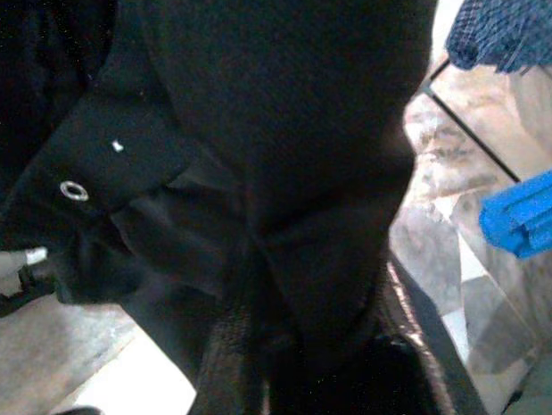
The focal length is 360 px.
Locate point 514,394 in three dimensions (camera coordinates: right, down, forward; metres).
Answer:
(0.548, 0.429, 0.823)

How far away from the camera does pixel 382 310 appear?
0.194 ft

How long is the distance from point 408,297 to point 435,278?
0.926 m

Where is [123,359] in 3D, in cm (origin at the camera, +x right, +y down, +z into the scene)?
(-27.6, 27.5, 65.4)

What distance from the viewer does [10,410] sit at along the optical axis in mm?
584

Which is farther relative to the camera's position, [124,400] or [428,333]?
[124,400]

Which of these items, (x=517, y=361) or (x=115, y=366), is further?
(x=517, y=361)

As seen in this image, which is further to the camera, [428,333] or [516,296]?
[516,296]

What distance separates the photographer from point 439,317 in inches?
2.50

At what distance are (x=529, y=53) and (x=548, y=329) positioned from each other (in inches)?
28.07

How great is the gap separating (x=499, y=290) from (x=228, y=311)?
106.6cm

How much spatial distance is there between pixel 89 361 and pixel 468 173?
1.070 meters

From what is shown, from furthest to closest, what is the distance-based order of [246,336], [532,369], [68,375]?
[532,369] → [68,375] → [246,336]

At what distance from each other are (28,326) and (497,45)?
0.944 metres

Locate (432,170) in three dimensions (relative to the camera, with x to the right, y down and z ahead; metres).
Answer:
(0.454, -0.106, 1.031)

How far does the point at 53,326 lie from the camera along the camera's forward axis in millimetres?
645

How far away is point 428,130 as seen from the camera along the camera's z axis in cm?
109.8

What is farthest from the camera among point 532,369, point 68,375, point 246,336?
point 532,369

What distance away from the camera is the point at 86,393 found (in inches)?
24.30

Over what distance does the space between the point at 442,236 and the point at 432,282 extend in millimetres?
137

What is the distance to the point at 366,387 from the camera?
2.31 inches

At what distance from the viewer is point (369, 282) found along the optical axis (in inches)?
2.37

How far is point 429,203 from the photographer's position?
980mm
